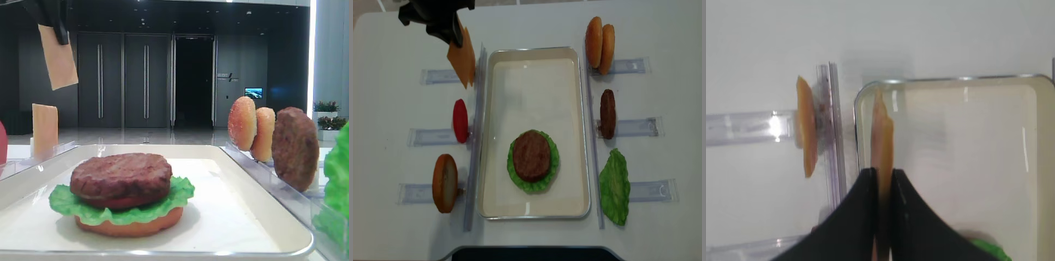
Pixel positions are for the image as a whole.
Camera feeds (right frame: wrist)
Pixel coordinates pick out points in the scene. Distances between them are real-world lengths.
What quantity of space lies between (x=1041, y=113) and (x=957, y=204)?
0.160m

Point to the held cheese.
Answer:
(882, 127)

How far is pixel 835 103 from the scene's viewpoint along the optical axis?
0.304 meters

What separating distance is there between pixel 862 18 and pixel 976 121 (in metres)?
0.186

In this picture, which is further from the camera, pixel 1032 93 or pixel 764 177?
pixel 1032 93

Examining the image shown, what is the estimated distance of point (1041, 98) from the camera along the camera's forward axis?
1.133 feet

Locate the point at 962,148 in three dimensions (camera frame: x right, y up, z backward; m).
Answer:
(0.102, -0.037, -0.337)

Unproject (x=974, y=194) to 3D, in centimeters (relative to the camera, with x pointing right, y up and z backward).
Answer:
(12.0, -9.7, -34.4)

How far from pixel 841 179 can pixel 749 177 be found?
0.099m

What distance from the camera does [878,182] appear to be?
10.5cm

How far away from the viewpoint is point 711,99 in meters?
0.283

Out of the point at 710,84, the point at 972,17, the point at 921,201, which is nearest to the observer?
the point at 921,201

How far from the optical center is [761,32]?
0.287 meters

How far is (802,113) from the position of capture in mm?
210

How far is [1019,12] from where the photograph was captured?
33.2cm

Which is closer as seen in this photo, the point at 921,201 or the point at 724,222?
the point at 921,201

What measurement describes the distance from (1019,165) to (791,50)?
31.4 cm

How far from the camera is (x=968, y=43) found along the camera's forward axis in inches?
12.82
